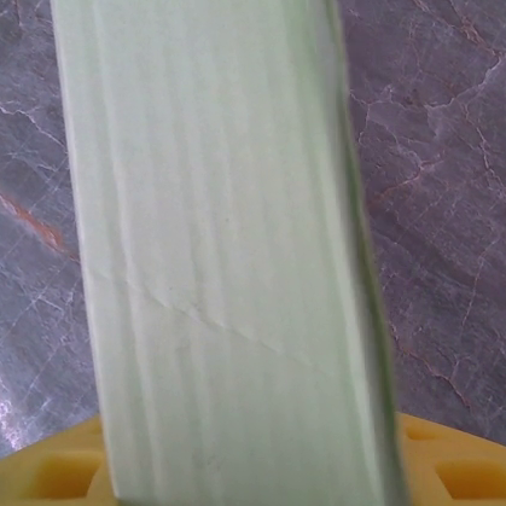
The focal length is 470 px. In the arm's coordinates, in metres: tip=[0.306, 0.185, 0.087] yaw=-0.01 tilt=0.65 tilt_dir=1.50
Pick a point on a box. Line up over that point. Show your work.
Box: at (220, 269)
Where the gripper would land: (274, 432)
Offset right in the image ≈ -0.008 m
Offset up in the image ≈ 0.027 m
Image right, in the arm's axes = (cos(yaw), sin(yaw)) = (cos(-0.01), sin(-0.01)) = (1.000, -0.010)
Image up, in the arm's axes = (-sin(yaw), cos(yaw)) = (0.010, 1.000)
Move = offset right · image right + offset up · image up = -0.008 · (1.000, -0.010) + 0.027 · (0.010, 1.000) = (-0.008, 0.027) m
New position = tip + move = (0.306, 0.185) + (-0.008, 0.027) = (0.298, 0.212) m
Length of the move = √((-0.008)² + 0.027²) = 0.028 m
Lined up already (within 0.02 m)? 0.028 ≥ 0.02, so no
